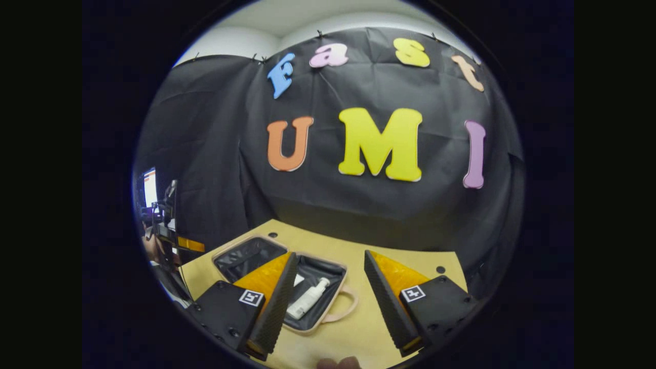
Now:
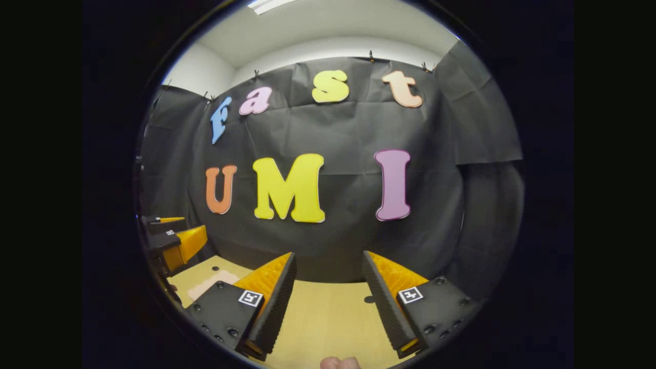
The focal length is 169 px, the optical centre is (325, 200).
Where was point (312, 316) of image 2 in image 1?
hidden
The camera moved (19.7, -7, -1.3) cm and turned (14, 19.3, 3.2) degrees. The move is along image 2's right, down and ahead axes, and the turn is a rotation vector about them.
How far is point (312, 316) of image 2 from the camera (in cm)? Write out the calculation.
In image 1: hidden, so can't triangulate
Depth ≈ 51.2 cm
